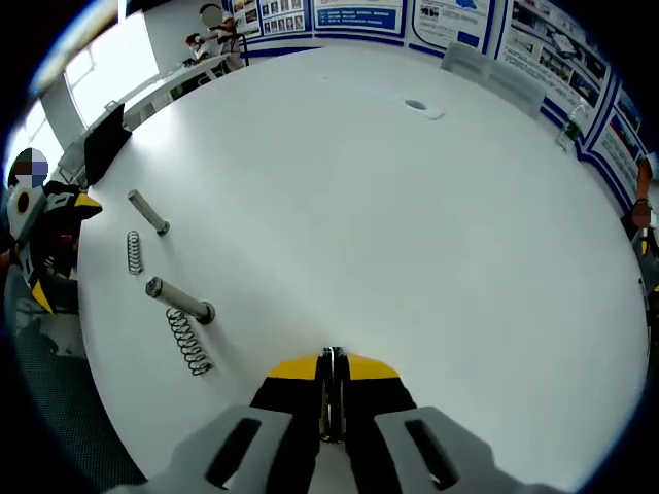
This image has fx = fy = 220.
range to the spot at pixel <350, 246> (inches):
6
measured depth of the spot at pixel <205, 160> (inches):
9
depth of the spot at pixel <201, 256> (inches):
6
the spot at pixel <285, 328> depth (inches):
5
